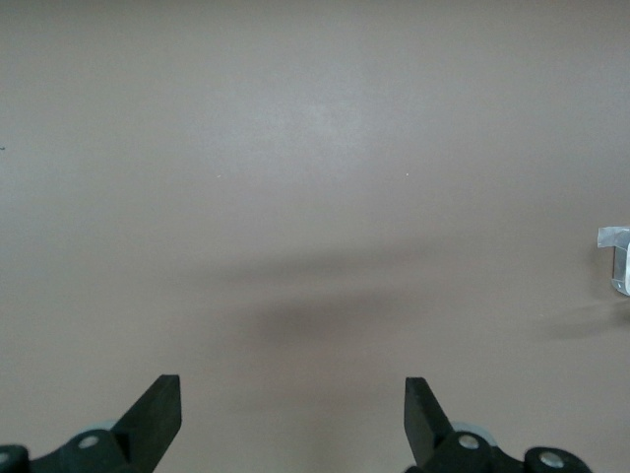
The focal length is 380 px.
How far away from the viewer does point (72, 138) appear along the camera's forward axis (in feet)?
1.796

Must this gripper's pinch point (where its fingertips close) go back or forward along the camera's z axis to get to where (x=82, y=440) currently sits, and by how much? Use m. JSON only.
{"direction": "back", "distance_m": 0.062}

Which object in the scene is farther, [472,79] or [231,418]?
[231,418]

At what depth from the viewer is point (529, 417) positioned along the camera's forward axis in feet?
2.038

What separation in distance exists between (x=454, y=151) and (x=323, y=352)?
1.192 feet

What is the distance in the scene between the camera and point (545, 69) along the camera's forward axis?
0.537 m

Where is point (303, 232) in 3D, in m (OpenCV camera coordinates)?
(-0.021, -0.013, 0.571)

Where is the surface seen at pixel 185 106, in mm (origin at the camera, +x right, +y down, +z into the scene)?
(-189, -191, 542)

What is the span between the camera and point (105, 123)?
1.787ft

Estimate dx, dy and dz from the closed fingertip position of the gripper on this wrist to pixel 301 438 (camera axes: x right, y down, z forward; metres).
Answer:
(-0.017, 0.262, 0.461)

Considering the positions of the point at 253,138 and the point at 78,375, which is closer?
the point at 253,138

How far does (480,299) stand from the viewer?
590 mm

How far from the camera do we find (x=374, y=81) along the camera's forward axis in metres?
0.538

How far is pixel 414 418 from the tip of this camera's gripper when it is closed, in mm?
54

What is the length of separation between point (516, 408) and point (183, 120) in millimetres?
687

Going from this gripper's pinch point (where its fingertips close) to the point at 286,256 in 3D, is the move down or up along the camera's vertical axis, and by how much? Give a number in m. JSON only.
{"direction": "up", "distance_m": 0.038}

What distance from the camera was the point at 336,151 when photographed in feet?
1.815

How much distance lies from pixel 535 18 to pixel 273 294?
54.4 cm

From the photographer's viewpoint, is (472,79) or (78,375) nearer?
(472,79)

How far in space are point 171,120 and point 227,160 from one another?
0.097m

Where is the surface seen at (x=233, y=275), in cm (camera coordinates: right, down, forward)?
(-12.8, 5.3, 58.1)

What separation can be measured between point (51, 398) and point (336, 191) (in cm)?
56.4

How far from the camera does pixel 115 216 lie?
0.566 meters

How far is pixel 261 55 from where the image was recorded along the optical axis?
532 mm

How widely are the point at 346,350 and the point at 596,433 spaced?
440 mm
